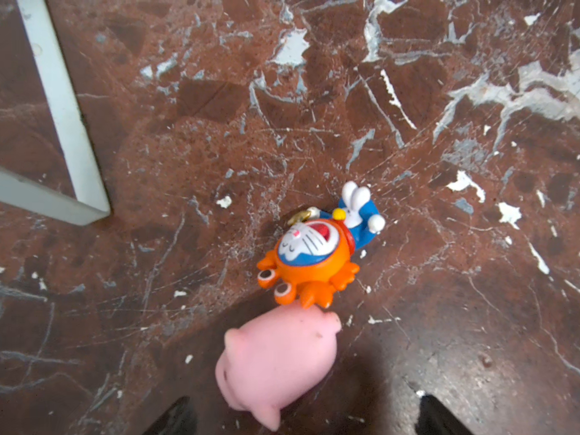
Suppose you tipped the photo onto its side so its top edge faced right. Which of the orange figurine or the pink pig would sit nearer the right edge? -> the orange figurine
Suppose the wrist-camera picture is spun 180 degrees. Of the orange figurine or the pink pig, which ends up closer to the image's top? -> the pink pig
